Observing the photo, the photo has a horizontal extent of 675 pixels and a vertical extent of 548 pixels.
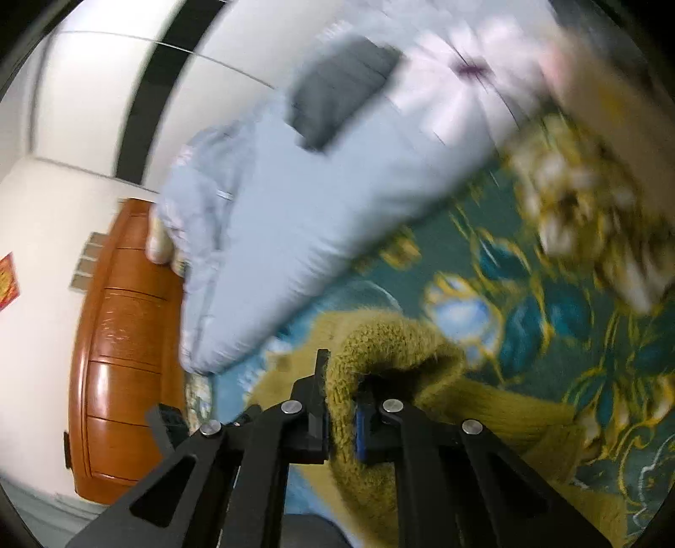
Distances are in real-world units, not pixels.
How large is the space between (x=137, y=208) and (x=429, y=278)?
5.654 feet

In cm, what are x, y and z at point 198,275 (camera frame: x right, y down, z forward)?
(-43.1, -4.7, 72.5)

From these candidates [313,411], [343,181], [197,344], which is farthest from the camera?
[197,344]

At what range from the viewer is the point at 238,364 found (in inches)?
21.85

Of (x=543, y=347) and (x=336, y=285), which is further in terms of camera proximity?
(x=336, y=285)

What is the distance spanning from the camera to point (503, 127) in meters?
0.155

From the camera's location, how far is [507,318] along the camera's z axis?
163mm

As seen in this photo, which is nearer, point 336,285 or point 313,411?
point 313,411

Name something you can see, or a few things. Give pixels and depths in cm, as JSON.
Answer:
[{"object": "wooden headboard", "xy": [122, 337], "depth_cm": 88.9}, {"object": "pale blue duvet", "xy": [274, 211], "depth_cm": 44.3}, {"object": "grey cloth", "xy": [338, 97], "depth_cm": 29.5}]

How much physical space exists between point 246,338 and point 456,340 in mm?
375

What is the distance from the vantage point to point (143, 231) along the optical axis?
1160 mm

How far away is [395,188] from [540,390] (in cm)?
21.1

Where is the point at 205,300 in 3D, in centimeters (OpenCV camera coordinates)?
(-36.9, 3.0, 66.7)

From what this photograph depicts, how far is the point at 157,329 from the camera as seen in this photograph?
40.14 inches

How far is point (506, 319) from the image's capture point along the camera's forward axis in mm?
163

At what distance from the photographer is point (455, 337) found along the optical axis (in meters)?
0.195

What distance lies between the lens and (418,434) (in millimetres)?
65

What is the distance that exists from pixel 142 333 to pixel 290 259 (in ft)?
3.545
